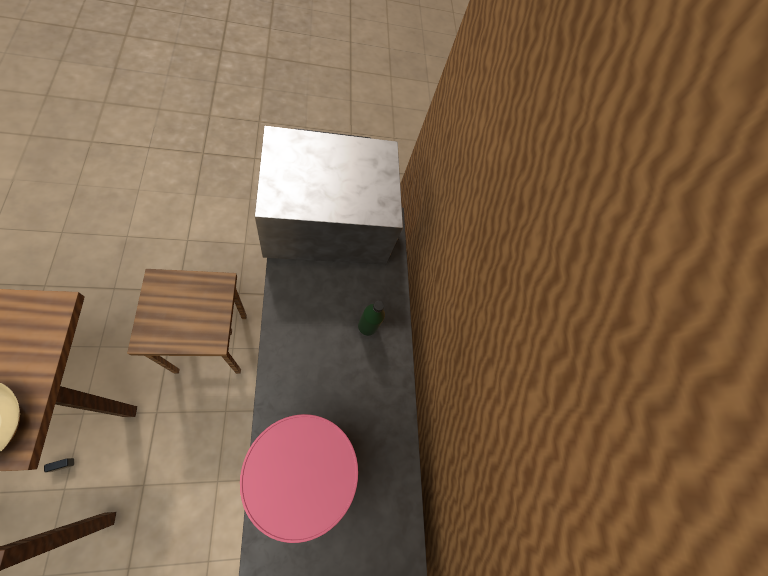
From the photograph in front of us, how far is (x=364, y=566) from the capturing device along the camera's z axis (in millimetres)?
1090

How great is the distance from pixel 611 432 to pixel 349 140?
1.127m

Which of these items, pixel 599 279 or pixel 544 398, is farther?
pixel 544 398

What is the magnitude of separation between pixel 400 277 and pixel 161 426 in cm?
140.8

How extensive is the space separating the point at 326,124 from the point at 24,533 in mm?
2733

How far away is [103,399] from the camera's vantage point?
1.560m

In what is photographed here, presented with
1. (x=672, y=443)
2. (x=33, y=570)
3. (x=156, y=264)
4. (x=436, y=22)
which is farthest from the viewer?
(x=436, y=22)

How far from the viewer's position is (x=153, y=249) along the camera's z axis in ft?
7.209

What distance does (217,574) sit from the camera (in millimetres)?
1705

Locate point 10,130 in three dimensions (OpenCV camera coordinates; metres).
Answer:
(-2.220, -0.936, 2.298)

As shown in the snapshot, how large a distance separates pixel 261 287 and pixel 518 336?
68.24 inches

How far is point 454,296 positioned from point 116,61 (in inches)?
116.38

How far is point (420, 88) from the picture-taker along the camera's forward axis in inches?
123.12

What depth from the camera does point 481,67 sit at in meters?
1.066

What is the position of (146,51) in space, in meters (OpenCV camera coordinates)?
(-1.671, -1.664, 2.721)

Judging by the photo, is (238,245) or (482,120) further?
(238,245)

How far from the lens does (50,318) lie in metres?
1.266

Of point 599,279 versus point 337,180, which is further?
point 337,180

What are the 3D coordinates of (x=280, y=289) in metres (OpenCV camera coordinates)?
(-0.361, 0.005, 1.349)

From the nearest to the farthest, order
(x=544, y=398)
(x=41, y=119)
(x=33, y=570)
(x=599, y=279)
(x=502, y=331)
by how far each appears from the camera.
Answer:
(x=599, y=279) < (x=544, y=398) < (x=502, y=331) < (x=33, y=570) < (x=41, y=119)

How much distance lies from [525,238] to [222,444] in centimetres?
176.9

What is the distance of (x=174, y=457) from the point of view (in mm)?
1838

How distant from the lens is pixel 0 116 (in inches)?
91.32
